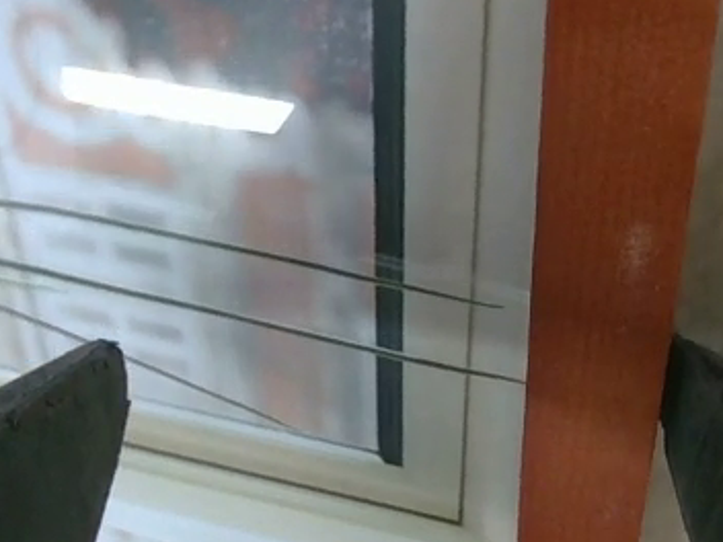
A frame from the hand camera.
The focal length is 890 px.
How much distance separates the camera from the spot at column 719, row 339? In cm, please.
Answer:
14.5 cm
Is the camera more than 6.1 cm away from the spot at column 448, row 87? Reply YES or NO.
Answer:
YES
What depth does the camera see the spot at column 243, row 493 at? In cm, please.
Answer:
19.5 cm
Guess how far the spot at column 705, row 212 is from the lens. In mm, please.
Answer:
134 mm
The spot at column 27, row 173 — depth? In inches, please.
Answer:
6.6 in
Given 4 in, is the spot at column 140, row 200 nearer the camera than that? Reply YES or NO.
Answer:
NO
